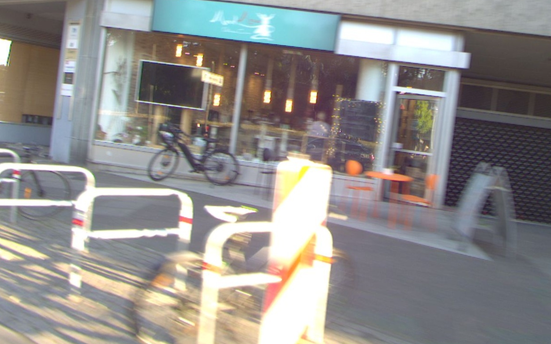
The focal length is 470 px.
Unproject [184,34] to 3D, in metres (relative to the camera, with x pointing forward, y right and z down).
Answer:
(9.33, -1.80, -2.65)

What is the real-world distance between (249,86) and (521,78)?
743 cm

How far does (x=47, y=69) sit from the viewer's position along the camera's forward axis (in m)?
13.8

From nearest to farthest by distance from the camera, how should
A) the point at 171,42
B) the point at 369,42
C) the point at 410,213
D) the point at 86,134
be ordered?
the point at 410,213, the point at 369,42, the point at 86,134, the point at 171,42

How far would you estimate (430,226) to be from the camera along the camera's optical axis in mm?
7531

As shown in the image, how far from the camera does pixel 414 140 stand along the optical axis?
1109 cm

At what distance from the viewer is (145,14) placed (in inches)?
383

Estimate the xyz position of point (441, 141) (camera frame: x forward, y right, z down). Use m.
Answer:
(8.98, 3.29, -0.59)

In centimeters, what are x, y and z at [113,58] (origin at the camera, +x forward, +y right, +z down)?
(1031, -351, -239)

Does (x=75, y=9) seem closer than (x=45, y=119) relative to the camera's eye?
Yes

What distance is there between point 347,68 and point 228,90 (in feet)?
12.8

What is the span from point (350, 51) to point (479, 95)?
5861 millimetres

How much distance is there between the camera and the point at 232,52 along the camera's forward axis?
528 inches

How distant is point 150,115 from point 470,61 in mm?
7545

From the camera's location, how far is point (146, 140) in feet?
33.4

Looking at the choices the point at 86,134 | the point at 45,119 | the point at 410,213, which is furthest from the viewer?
the point at 45,119

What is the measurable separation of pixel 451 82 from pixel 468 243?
3929mm

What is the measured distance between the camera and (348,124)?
30.3 feet

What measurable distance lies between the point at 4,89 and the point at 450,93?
11.7 meters

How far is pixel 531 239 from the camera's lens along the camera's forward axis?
7380 mm

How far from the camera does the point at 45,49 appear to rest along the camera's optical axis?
13.7 meters

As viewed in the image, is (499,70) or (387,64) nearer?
(387,64)

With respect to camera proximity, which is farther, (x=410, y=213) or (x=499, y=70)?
(x=499, y=70)
